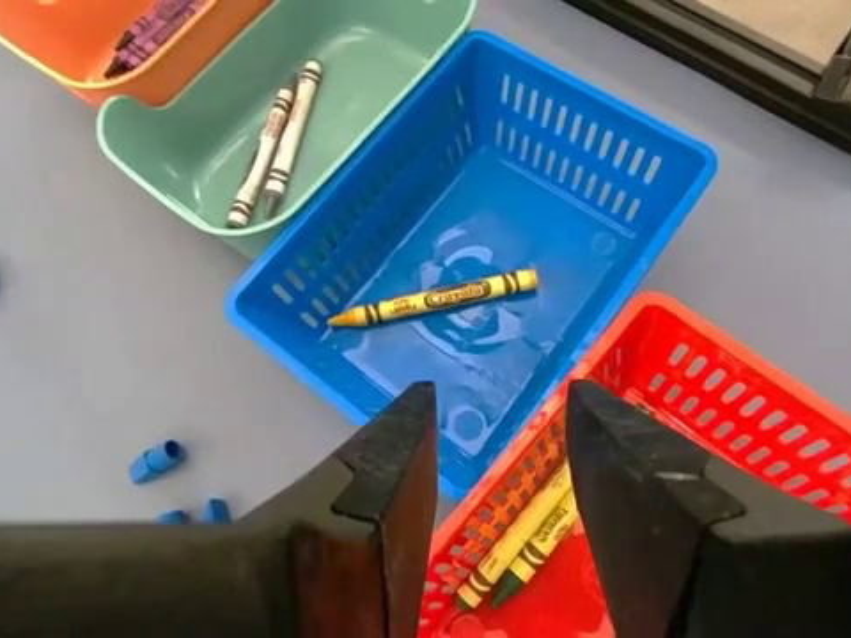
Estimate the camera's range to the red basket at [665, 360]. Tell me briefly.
I'd say 20.0 centimetres.

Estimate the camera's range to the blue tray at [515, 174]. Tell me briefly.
I'd say 27.2 centimetres.

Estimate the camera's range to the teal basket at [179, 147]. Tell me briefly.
I'd say 27.1 centimetres.

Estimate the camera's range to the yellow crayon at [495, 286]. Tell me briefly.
I'd say 24.7 centimetres.

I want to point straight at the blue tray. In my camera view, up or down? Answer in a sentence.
It has to go up to point at the blue tray.

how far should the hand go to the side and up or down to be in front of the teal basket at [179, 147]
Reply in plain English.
13.7 centimetres to the left and 3.5 centimetres up, then it's aligned.

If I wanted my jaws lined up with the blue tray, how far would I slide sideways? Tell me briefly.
Estimate: 2.1 centimetres to the right.

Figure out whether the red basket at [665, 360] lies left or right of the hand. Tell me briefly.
Confirmed: right.

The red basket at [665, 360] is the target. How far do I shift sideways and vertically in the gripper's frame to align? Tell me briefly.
Go 6.5 centimetres to the right and 2.9 centimetres down.

